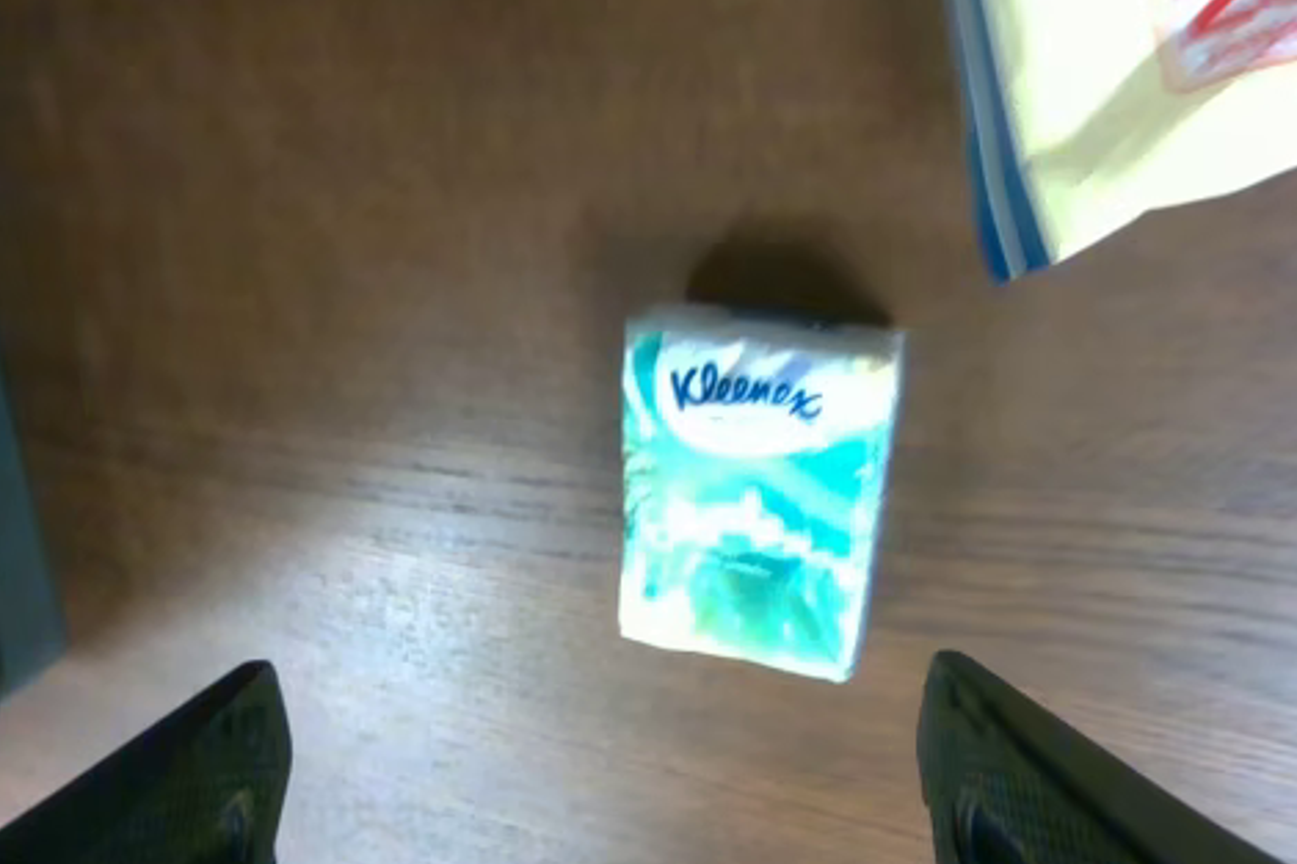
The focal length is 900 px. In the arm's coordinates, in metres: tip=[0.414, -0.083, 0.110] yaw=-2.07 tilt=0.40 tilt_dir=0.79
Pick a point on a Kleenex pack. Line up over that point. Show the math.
Kleenex pack: at (763, 398)
Spot straight below the gripper: (775, 427)
Offset right in the picture ≈ -0.003 m
Offset up in the picture ≈ 0.005 m
Picture right, in the arm's axes = (cos(yaw), sin(yaw)) = (cos(-2.07), sin(-2.07)) = (-0.479, -0.878)
Picture up, in the arm's axes = (-sin(yaw), cos(yaw)) = (0.878, -0.479)
Move = offset right × picture right + offset up × picture up = -0.003 × (-0.479, -0.878) + 0.005 × (0.878, -0.479) = (0.006, 0.000) m
New position = tip + move = (0.414, -0.083) + (0.006, 0.000) = (0.420, -0.083) m
Distance to move = √(0.006² + 0.000²) = 0.006 m
Lined up to begin with (within 0.02 m)? 0.006 < 0.02, so yes
